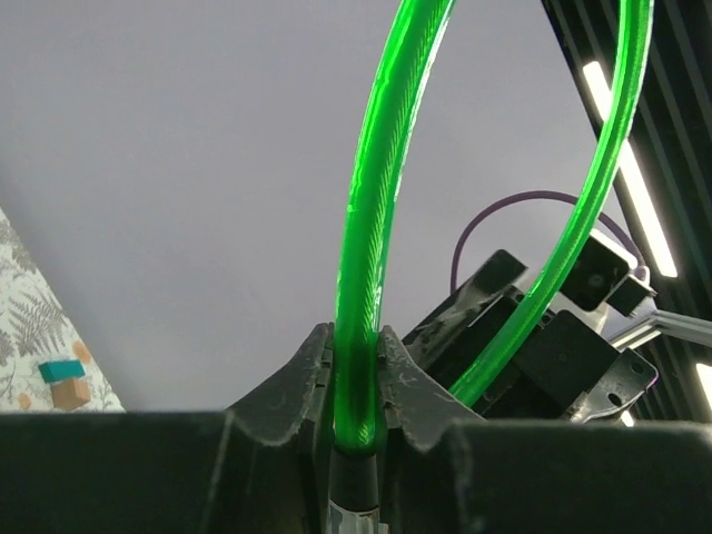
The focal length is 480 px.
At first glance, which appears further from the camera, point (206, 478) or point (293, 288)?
point (293, 288)

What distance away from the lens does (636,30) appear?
0.509 ft

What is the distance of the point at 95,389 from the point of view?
0.718 m

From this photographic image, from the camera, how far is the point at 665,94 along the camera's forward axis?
85.36 inches

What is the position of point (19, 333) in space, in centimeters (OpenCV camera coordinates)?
(-43.3, 8.5, 61.1)

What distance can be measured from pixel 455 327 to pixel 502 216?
2.215 feet

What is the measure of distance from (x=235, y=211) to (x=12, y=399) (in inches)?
15.95

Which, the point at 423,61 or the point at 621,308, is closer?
the point at 423,61

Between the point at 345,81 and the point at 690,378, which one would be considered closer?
the point at 345,81

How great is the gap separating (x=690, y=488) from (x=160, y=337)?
0.855m

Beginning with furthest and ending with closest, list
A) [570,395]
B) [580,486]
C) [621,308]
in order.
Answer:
[621,308] > [570,395] > [580,486]

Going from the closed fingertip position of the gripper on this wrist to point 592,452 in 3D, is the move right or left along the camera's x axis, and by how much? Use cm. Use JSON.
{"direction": "right", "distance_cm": 1.7}

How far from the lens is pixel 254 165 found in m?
0.801

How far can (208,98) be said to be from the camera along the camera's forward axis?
2.563 feet

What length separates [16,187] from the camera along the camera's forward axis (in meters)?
0.750

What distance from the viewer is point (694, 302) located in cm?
253.4

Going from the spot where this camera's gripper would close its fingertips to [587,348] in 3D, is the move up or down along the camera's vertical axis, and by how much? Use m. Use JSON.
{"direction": "down", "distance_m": 0.025}

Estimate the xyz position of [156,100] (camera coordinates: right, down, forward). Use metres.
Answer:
(-0.321, -0.268, 0.770)

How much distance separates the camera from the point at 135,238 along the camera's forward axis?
0.784 metres

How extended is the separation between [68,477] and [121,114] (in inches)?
33.64

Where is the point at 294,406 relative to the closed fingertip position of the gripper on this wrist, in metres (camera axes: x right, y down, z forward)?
(-0.009, 0.004, -0.067)

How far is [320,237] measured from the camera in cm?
82.7

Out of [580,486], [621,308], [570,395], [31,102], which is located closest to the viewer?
[580,486]

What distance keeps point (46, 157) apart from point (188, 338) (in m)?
0.364

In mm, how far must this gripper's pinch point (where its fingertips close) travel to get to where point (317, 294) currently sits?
690

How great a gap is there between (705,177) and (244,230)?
7.498 feet

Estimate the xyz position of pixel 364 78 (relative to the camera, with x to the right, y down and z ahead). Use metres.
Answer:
(0.014, -0.319, 0.811)
